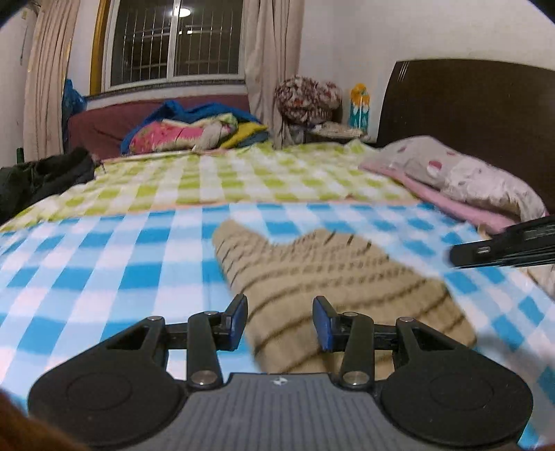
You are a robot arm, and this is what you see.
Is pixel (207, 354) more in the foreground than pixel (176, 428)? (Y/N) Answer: N.
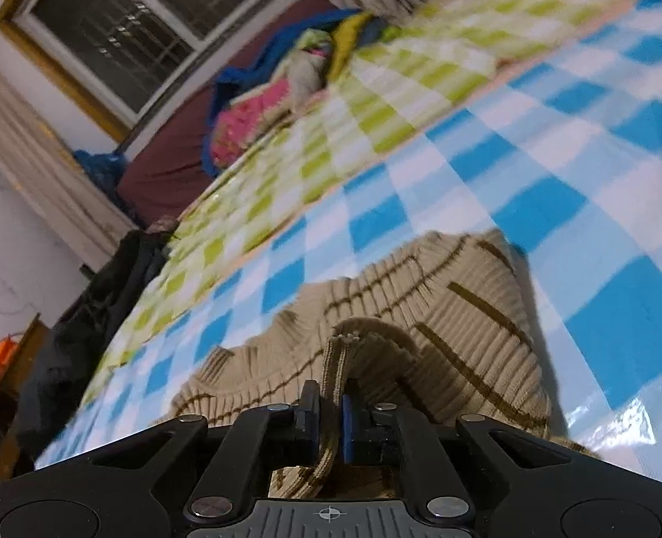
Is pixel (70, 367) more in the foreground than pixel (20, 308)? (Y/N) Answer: Y.
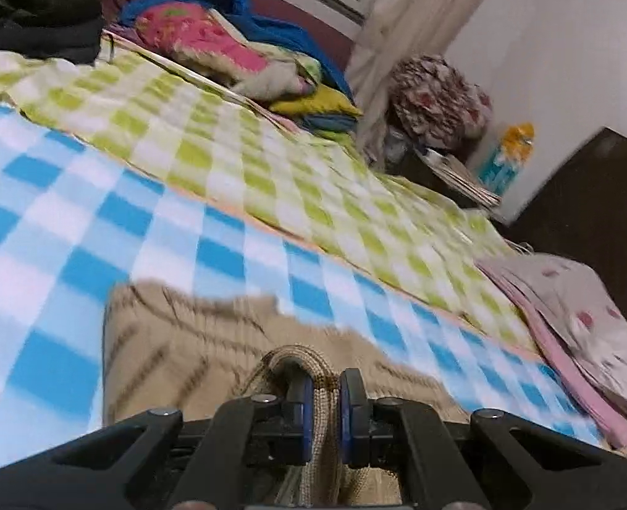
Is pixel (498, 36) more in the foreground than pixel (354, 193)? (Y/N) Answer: N.
